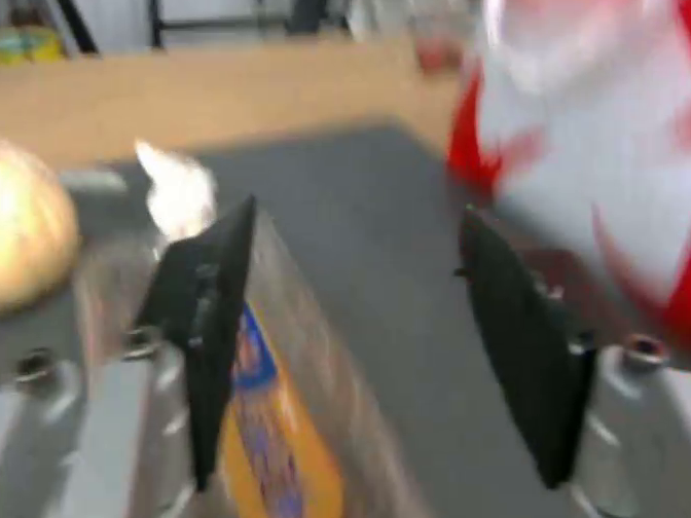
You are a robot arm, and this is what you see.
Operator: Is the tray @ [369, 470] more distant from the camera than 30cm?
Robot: no
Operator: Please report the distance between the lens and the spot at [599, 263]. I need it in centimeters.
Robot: 34.0
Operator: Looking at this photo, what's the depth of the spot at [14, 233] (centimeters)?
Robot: 24.5
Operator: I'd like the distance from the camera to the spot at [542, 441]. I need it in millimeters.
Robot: 95
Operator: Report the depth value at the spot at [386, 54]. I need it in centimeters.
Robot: 76.1
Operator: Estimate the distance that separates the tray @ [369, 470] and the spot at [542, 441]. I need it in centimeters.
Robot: 14.6
